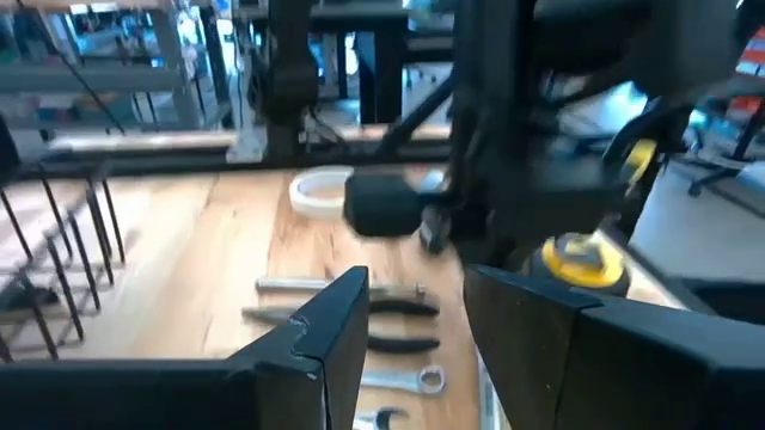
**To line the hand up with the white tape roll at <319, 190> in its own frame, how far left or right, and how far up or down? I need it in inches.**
left by 3.7, down by 3.1

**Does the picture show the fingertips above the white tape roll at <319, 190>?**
no

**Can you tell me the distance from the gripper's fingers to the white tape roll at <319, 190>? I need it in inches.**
15.5

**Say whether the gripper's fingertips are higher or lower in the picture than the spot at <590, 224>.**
lower

